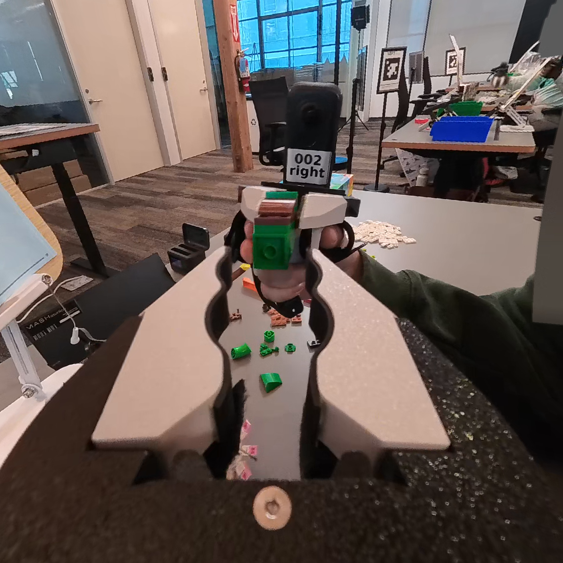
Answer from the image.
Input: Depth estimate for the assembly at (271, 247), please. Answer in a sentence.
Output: Seen from the camera, the assembly at (271, 247) lies at a depth of 14.3 cm.
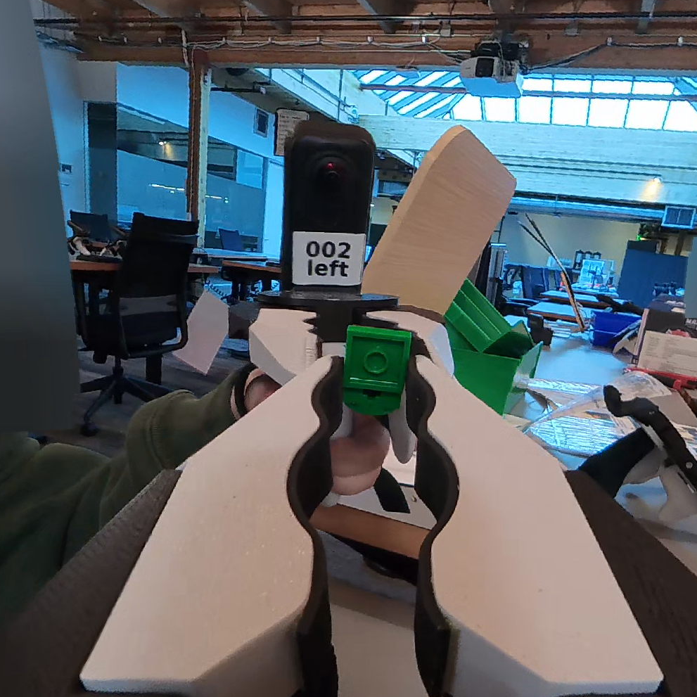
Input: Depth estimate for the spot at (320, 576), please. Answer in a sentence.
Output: Seen from the camera, the spot at (320, 576) lies at a depth of 7.4 cm.
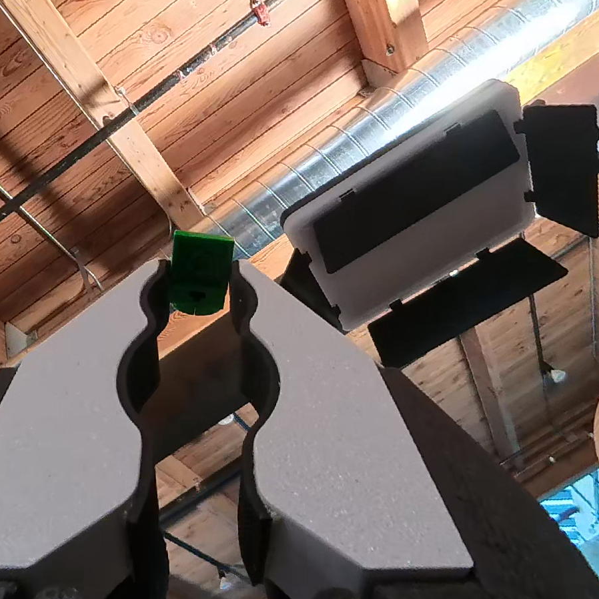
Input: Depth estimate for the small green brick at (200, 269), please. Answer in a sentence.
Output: Seen from the camera, the small green brick at (200, 269) lies at a depth of 13.9 cm.
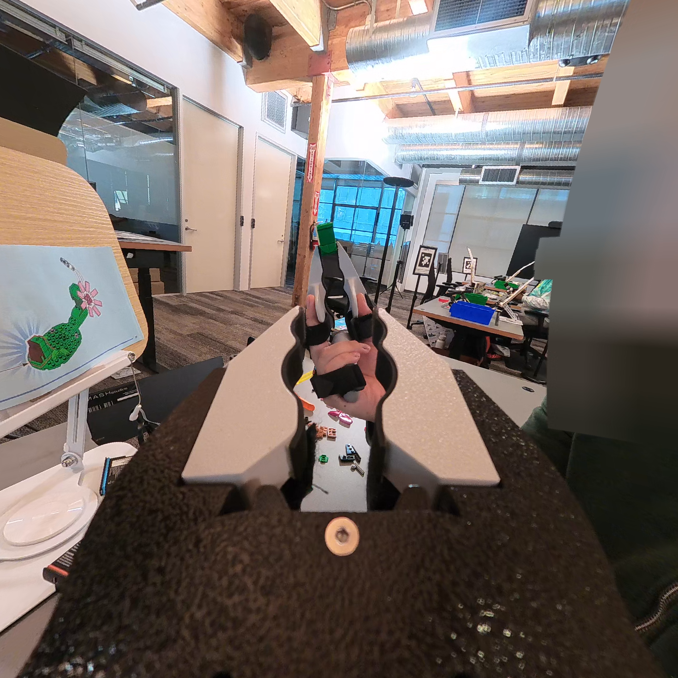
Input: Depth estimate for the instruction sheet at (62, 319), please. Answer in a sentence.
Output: Seen from the camera, the instruction sheet at (62, 319) lies at a depth of 28.1 cm.
